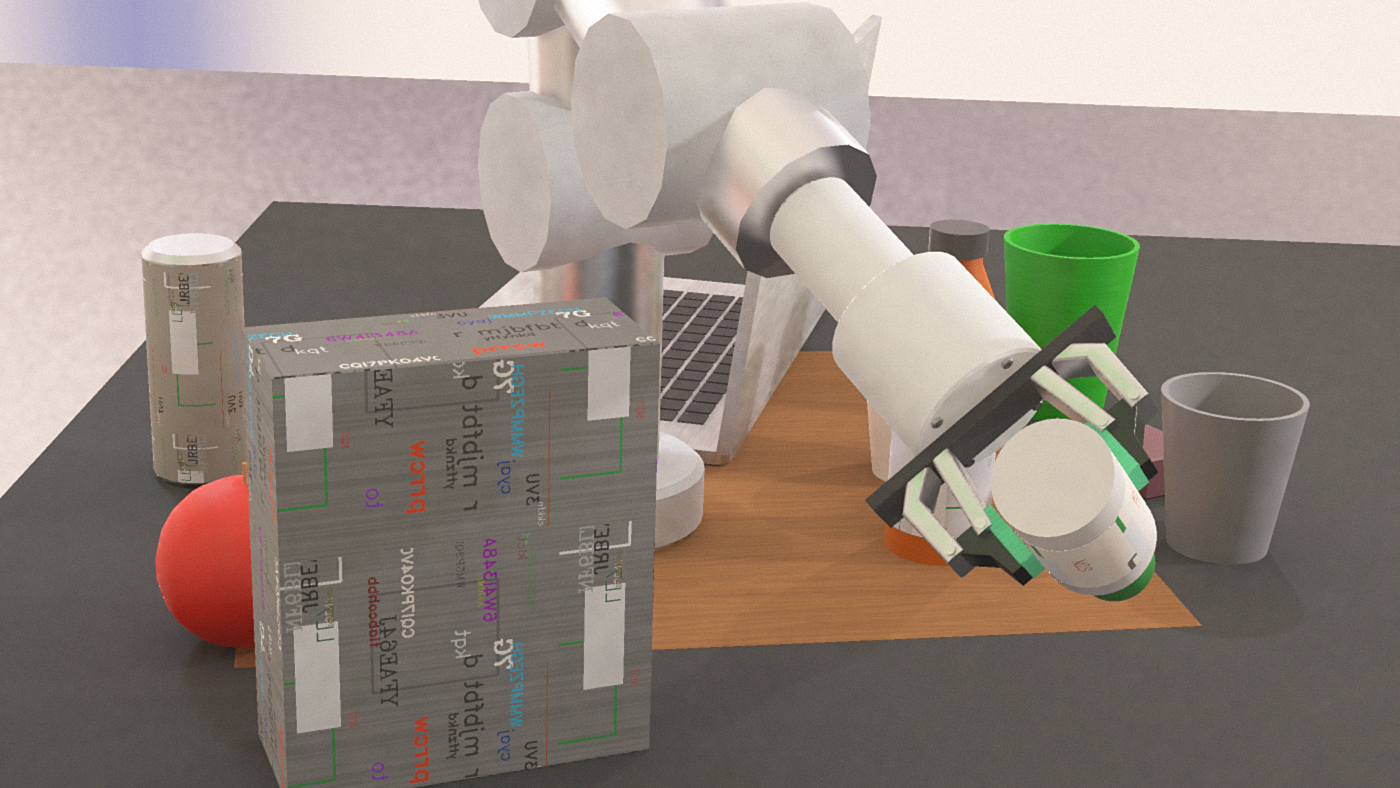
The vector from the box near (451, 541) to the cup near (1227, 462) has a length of 0.45 metres.
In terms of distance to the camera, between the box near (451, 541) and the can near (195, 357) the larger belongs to the can.
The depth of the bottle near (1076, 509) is 0.72 metres.
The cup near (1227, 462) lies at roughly 1.09 metres from the camera.
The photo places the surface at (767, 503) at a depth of 1.17 metres.
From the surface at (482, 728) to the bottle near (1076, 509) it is 0.28 metres.
